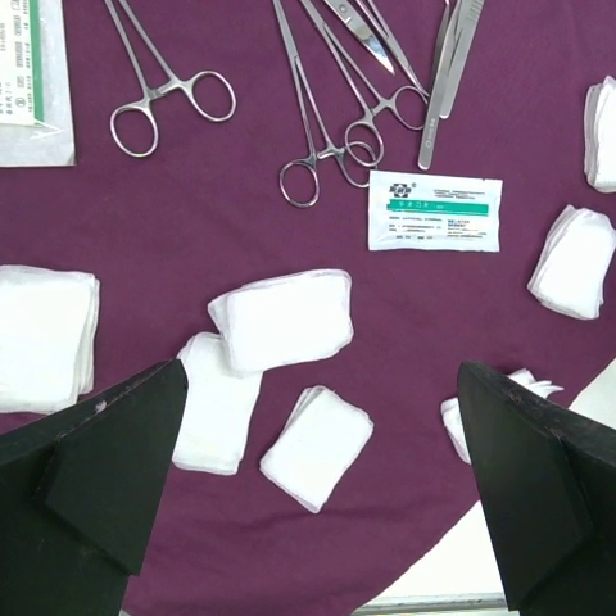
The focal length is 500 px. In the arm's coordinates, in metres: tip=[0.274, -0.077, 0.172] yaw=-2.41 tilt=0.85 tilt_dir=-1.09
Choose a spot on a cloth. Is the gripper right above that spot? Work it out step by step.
Cloth: pixel (221, 403)
Going straight down, the gripper lands at: (260, 326)
Gap right in the picture ~ -0.022 m
Gap up in the picture ~ -0.044 m
Picture right, in the arm's axes = (cos(yaw), sin(yaw)) = (cos(-2.41), sin(-2.41)) = (-0.744, -0.668)
Picture up, in the arm's axes = (-sin(yaw), cos(yaw)) = (0.668, -0.744)
Move = gap right * picture right + gap up * picture up = -0.022 * (-0.744, -0.668) + (-0.044) * (0.668, -0.744) = (-0.013, 0.047) m
Goal = tip + move = (0.274, -0.077) + (-0.013, 0.047) = (0.261, -0.030) m
Length of the move = sqrt((-0.013)**2 + 0.047**2) = 0.049 m
Lined up (within 0.02 m)? 0.049 >= 0.02, so no
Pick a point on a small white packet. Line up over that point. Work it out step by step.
Small white packet: pixel (417, 211)
Going straight down, the gripper lands at: (260, 326)
Gap right in the picture ~ 0.102 m
Gap up in the picture ~ 0.070 m
Picture right, in the arm's axes = (cos(yaw), sin(yaw)) = (cos(-2.41), sin(-2.41)) = (-0.744, -0.668)
Picture up, in the arm's axes = (-sin(yaw), cos(yaw)) = (0.668, -0.744)
Move = gap right * picture right + gap up * picture up = 0.102 * (-0.744, -0.668) + 0.070 * (0.668, -0.744) = (-0.029, -0.120) m
Goal = tip + move = (0.274, -0.077) + (-0.029, -0.120) = (0.245, -0.197) m
Length of the move = sqrt((-0.029)**2 + (-0.120)**2) = 0.123 m
Already lined up (within 0.02 m)? 0.123 >= 0.02, so no
